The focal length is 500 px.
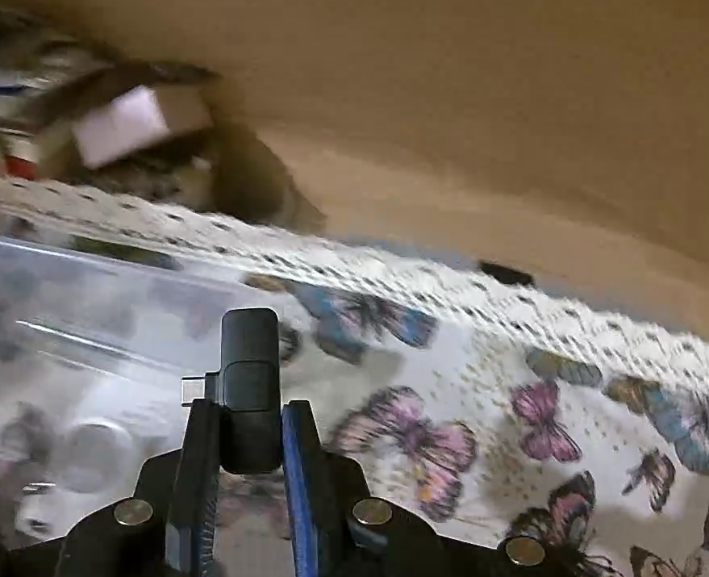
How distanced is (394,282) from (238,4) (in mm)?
212

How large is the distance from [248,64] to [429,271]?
0.618 feet

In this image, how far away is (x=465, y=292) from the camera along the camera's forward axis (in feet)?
0.995

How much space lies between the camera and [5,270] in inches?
8.79

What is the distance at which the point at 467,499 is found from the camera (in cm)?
22.5

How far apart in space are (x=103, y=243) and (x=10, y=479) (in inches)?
6.80

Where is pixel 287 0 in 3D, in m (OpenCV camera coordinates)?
(-0.035, -0.188, 0.285)

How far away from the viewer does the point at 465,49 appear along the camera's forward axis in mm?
284

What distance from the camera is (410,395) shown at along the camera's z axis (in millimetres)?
266

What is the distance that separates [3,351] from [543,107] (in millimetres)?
375

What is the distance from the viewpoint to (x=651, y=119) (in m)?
0.275

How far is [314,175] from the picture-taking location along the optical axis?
0.369m

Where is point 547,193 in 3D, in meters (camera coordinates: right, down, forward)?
(0.140, -0.066, 0.333)

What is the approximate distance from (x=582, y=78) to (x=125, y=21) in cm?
32.5

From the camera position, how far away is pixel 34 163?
0.925 feet

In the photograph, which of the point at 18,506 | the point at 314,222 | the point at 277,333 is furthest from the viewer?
the point at 314,222

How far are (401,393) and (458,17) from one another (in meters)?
0.225

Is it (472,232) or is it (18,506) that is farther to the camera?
(472,232)

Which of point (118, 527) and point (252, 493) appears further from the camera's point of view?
point (252, 493)

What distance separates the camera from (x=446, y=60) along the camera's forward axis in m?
0.292

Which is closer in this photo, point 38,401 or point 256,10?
point 38,401

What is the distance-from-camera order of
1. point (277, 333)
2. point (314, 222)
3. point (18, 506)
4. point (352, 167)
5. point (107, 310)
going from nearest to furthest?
1. point (277, 333)
2. point (18, 506)
3. point (107, 310)
4. point (352, 167)
5. point (314, 222)

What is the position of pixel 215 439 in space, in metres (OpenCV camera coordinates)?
(-0.029, 0.032, 0.099)
